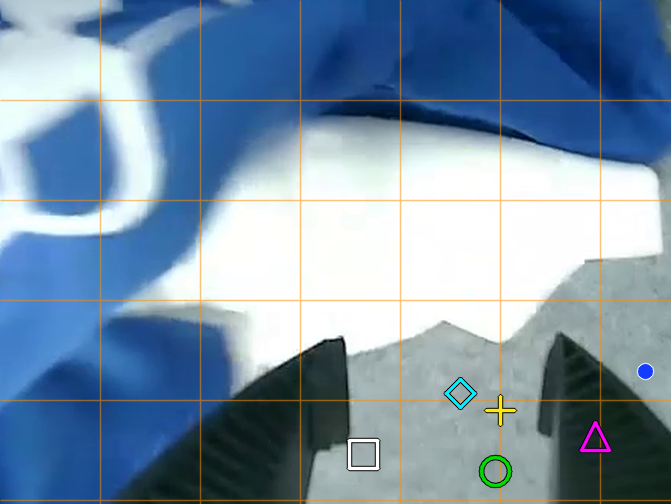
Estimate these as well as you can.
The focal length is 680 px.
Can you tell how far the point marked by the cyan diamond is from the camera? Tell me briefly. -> 8.9 inches, roughly.
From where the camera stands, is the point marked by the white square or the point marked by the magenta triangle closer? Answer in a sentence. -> It looks like the point marked by the magenta triangle is nearer.
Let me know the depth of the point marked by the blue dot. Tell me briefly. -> About 8.4 inches from the camera.
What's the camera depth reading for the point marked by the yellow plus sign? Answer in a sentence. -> The point marked by the yellow plus sign sits about 8.9 inches away.
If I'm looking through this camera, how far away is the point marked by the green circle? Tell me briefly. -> About 9.2 inches.
